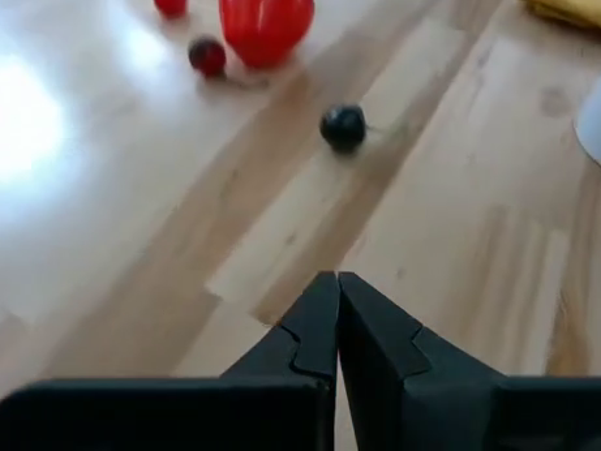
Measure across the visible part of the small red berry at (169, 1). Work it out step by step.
True span ≈ 2.3 cm
Endpoints: (154, 1), (187, 1)
Span in pixels = 187 - 154 = 33 px
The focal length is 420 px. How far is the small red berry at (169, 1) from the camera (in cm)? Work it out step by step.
Depth = focal length * true span / span in pixels = 420 * 2.3 / 33 = 29.3 cm
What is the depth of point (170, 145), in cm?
22.5
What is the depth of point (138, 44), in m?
0.284
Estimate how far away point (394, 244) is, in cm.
19.3
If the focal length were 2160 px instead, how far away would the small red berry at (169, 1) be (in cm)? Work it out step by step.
Depth = focal length * true span / span in pixels = 2160 * 2.3 / 33 = 150.5 cm
